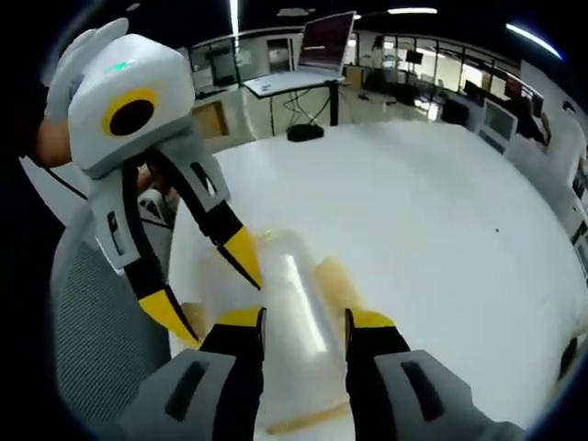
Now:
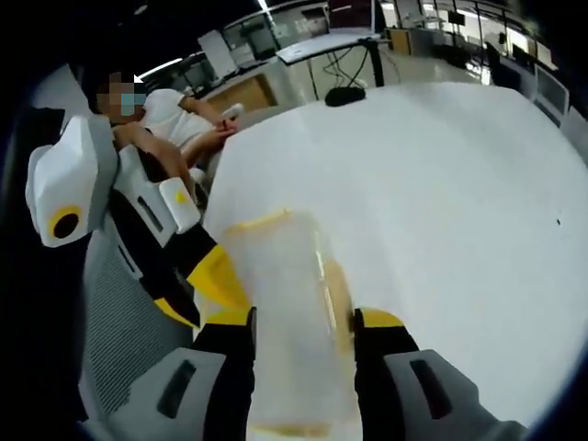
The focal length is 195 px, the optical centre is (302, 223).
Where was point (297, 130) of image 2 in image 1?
[262, 161]
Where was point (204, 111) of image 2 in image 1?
hidden
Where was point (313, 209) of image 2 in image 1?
[285, 234]
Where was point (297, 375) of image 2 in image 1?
[294, 383]
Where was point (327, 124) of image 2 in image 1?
[290, 158]
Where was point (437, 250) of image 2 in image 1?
[396, 262]
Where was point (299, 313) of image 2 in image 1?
[285, 326]
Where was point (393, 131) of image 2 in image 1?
[350, 167]
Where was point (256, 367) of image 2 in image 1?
hidden
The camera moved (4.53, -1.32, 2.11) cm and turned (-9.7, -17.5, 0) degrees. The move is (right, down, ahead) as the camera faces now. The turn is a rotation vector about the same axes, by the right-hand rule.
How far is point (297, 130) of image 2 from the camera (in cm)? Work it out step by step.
Same point in image 1: (262, 161)
Lens distortion: too large to triangulate
Depth ~ 36.9 cm
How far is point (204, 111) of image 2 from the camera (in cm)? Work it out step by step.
Same point in image 1: hidden, so can't triangulate
Depth ~ 69.1 cm
